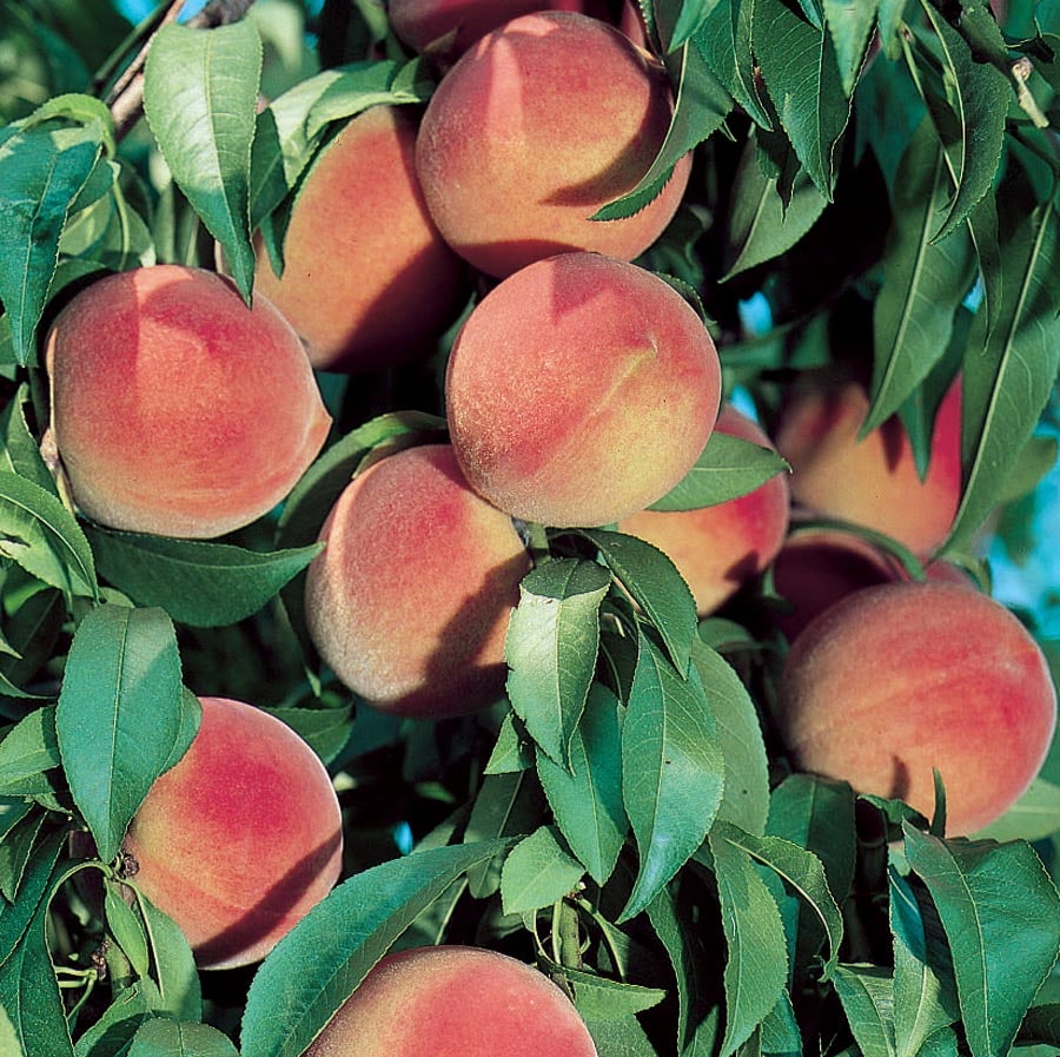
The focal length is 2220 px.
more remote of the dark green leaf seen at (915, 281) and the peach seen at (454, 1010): dark green leaf
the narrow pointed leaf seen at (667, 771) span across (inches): 1.0
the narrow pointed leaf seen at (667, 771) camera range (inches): 21.8
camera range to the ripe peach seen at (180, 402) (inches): 23.9
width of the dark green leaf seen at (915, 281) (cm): 2.7
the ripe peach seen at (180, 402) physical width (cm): 7.7
